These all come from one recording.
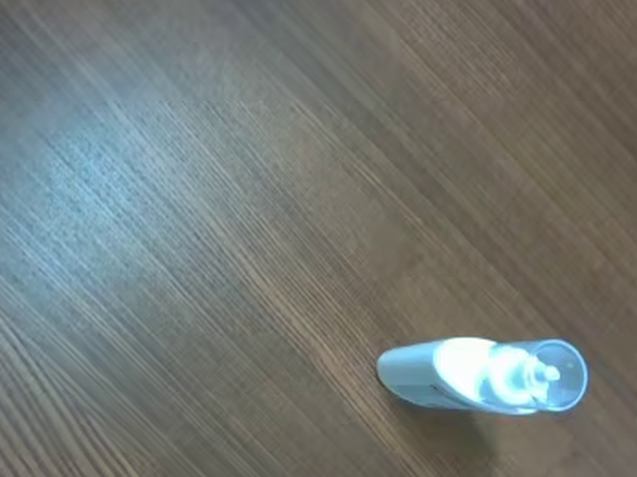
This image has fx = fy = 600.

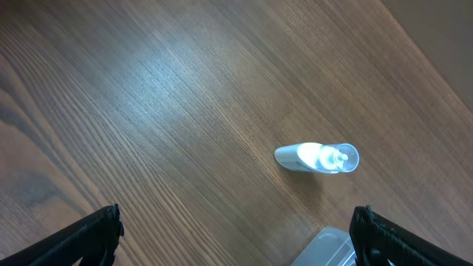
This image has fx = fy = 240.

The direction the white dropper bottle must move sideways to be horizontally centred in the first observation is left.
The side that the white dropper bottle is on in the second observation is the right.
